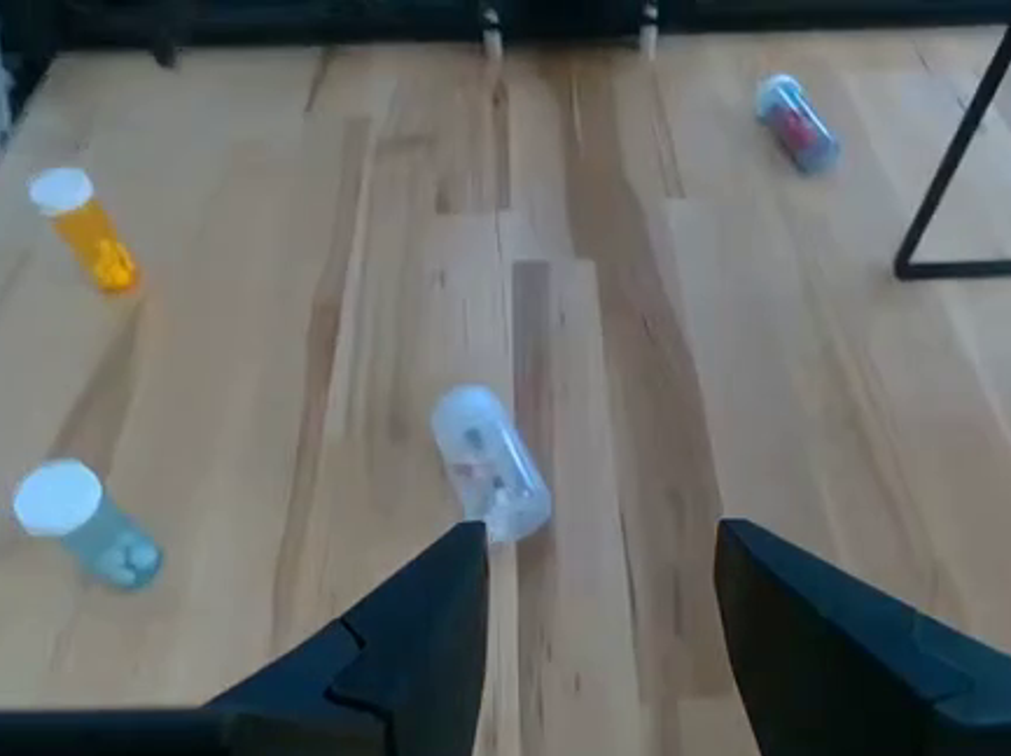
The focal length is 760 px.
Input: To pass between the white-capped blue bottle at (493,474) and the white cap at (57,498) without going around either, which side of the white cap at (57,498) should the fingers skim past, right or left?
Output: right
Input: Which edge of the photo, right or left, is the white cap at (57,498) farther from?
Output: right
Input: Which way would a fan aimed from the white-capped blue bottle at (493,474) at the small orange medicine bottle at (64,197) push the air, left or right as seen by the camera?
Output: left
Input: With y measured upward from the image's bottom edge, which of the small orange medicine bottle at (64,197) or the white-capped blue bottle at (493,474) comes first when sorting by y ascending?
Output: the white-capped blue bottle
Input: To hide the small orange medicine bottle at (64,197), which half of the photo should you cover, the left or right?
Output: left
